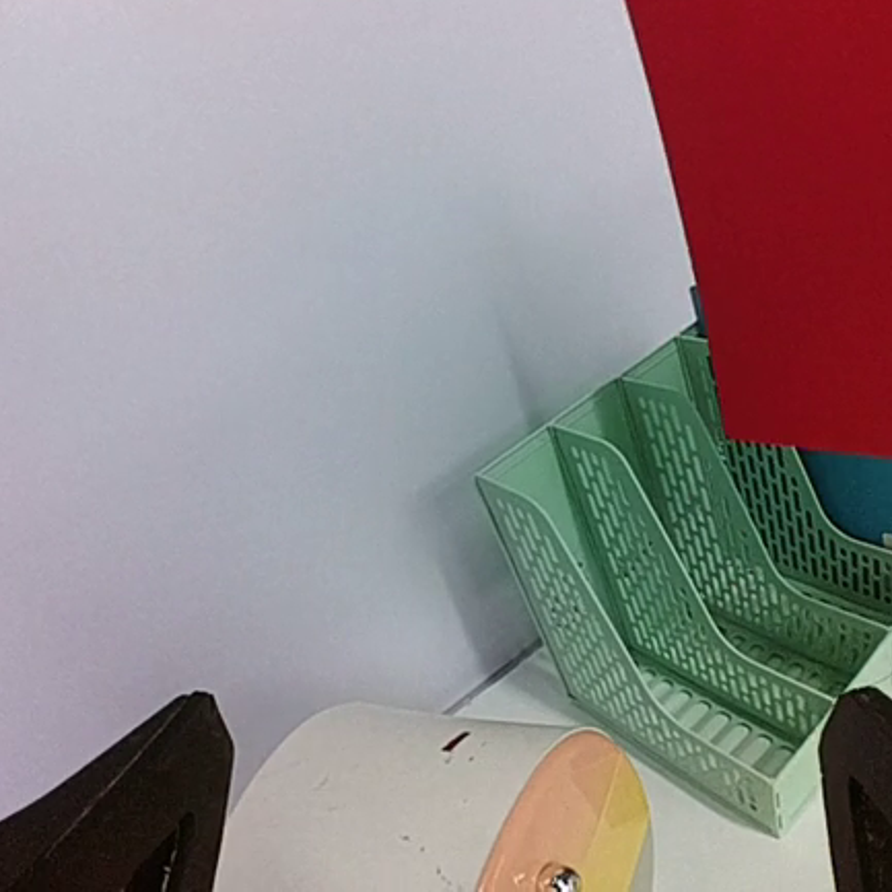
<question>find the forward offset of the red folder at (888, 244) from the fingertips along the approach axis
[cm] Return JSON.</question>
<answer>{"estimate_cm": 27.0}</answer>
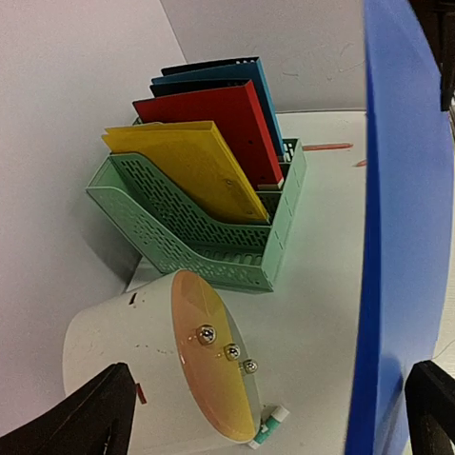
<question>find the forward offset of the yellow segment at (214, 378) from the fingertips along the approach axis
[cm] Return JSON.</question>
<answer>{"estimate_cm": 15.5}</answer>
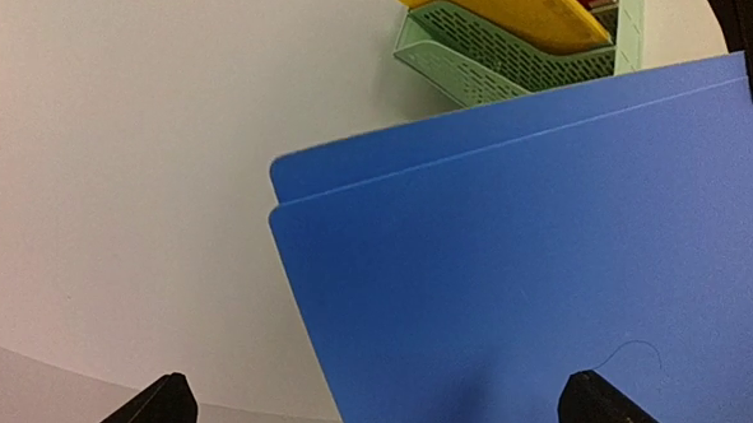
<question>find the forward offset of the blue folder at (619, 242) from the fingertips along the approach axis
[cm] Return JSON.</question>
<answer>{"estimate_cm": 4.9}</answer>
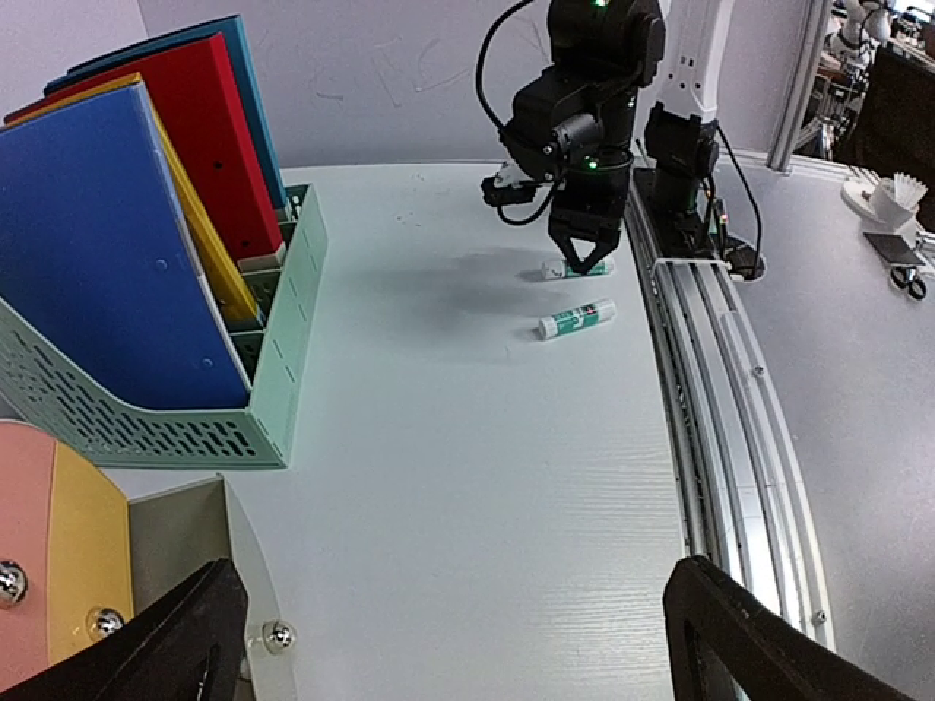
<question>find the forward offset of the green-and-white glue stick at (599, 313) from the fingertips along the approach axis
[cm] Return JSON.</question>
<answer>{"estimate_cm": 40.3}</answer>
